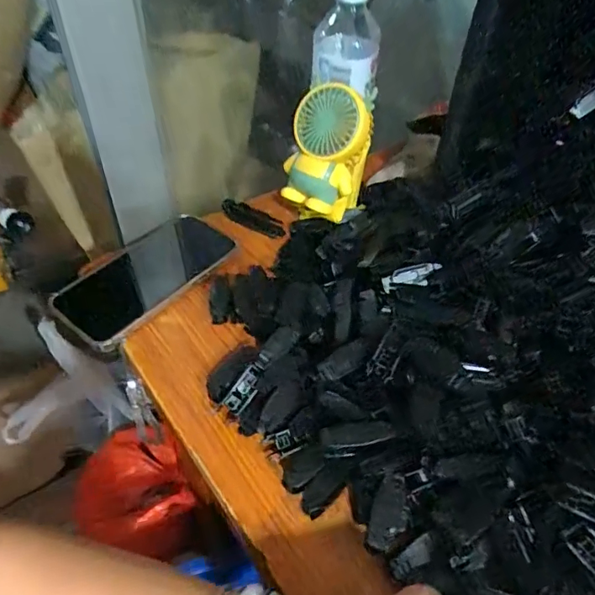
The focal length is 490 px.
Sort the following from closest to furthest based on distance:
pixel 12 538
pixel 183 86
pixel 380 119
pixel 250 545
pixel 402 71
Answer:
pixel 12 538 < pixel 250 545 < pixel 183 86 < pixel 402 71 < pixel 380 119

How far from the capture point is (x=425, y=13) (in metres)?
1.067

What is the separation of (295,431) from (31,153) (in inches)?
18.45

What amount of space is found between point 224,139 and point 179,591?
79.8cm

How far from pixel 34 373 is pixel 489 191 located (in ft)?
3.352

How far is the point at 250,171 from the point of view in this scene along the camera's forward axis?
1051 mm

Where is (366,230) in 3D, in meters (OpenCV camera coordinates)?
(0.066, -0.063, 0.469)

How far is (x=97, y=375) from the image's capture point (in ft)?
3.122

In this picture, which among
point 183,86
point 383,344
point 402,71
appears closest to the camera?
point 383,344

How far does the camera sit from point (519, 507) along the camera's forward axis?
29.3cm

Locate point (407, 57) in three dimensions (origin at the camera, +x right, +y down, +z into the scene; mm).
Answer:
(258, -565, 1166)

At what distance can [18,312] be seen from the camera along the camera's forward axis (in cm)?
129.7

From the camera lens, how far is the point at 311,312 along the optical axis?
0.415 m

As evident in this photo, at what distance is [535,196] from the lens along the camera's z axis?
0.441 metres

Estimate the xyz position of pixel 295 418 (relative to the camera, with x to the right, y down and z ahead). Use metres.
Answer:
(-0.001, 0.085, 0.348)

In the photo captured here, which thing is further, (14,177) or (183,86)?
(14,177)

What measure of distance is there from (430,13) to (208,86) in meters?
0.600

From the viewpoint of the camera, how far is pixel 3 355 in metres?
1.155

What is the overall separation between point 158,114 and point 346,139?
0.464 meters

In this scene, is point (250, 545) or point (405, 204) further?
point (405, 204)

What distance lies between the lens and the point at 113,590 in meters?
0.249

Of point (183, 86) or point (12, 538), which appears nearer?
point (12, 538)

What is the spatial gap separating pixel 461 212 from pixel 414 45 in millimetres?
884
